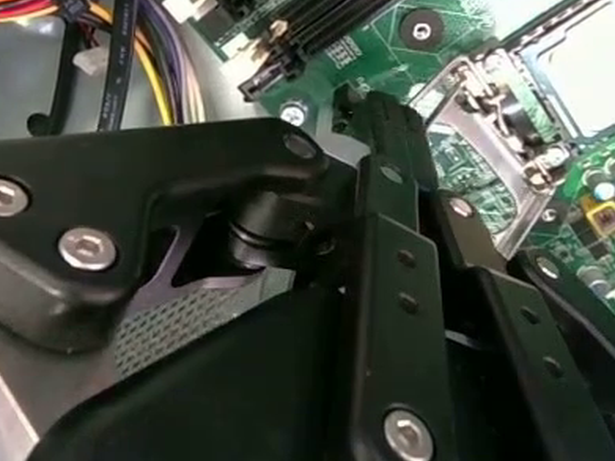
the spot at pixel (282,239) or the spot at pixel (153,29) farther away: the spot at pixel (153,29)
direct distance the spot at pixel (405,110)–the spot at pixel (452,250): 55 millimetres
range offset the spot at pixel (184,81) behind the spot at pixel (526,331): 80 millimetres
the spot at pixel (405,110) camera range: 155 millimetres
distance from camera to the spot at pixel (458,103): 174 millimetres
